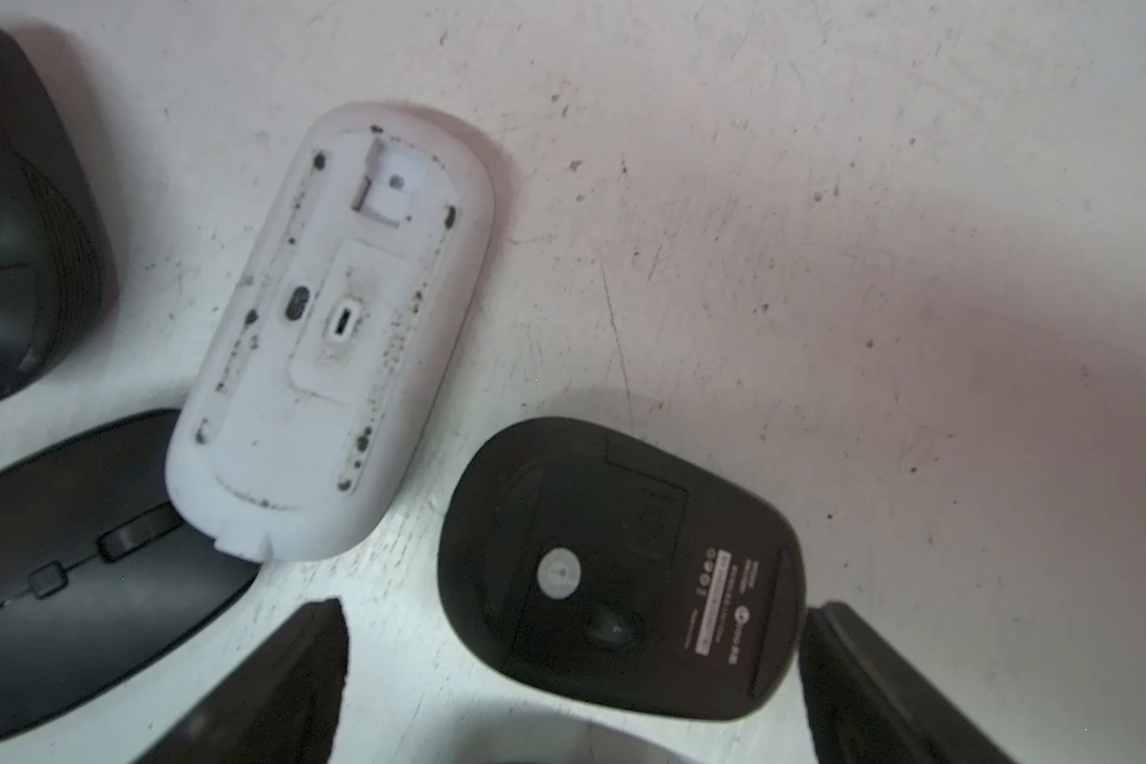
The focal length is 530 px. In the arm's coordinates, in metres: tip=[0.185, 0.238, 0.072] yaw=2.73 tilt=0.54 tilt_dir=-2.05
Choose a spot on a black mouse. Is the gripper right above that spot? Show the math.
Black mouse: pixel (51, 578)
Spot straight below the gripper: (583, 567)
Error right in the picture ≈ -0.134 m
Error up in the picture ≈ -0.006 m
Picture right, in the arm's axes = (cos(yaw), sin(yaw)) = (cos(2.73), sin(2.73)) = (-0.916, 0.400)
Picture up, in the arm's axes = (-sin(yaw), cos(yaw)) = (-0.400, -0.916)
Move = error right × picture right + error up × picture up = -0.134 × (-0.916, 0.400) + (-0.006) × (-0.400, -0.916) = (0.125, -0.048) m
Target = tip + move = (0.185, 0.238) + (0.125, -0.048) = (0.310, 0.190) m
Distance to move = √(0.125² + (-0.048)²) = 0.134 m
Lined up (within 0.02 m)? 0.134 ≥ 0.02, so no
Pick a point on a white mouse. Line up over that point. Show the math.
White mouse: pixel (311, 397)
Spot straight below the gripper: (583, 567)
Error right in the picture ≈ -0.068 m
Error up in the picture ≈ 0.038 m
Picture right, in the arm's axes = (cos(yaw), sin(yaw)) = (cos(2.73), sin(2.73)) = (-0.916, 0.400)
Picture up, in the arm's axes = (-sin(yaw), cos(yaw)) = (-0.400, -0.916)
Move = error right × picture right + error up × picture up = -0.068 × (-0.916, 0.400) + 0.038 × (-0.400, -0.916) = (0.047, -0.062) m
Target = tip + move = (0.185, 0.238) + (0.047, -0.062) = (0.232, 0.176) m
Distance to move = √(0.047² + (-0.062)²) = 0.078 m
Lined up to begin with (within 0.02 m)? 0.078 ≥ 0.02, so no
